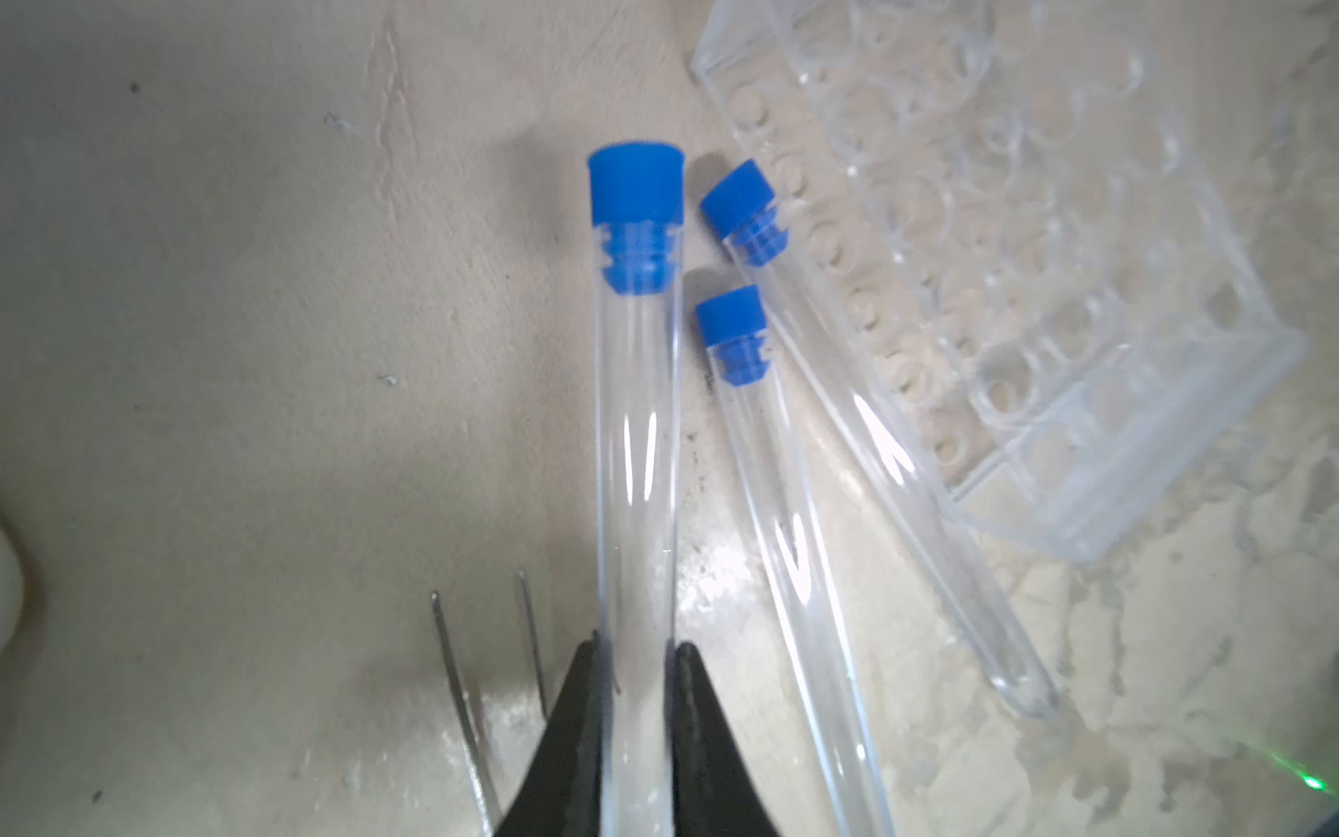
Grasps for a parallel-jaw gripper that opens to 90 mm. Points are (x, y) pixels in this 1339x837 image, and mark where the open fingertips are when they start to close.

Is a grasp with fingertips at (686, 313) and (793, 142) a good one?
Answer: No

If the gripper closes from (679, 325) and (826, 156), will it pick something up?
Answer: No

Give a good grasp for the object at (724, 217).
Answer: [[609, 202], [856, 235]]

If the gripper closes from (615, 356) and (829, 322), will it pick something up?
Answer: Yes

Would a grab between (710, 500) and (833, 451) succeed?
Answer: No

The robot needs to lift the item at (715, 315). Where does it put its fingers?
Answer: [[660, 367], [793, 318]]

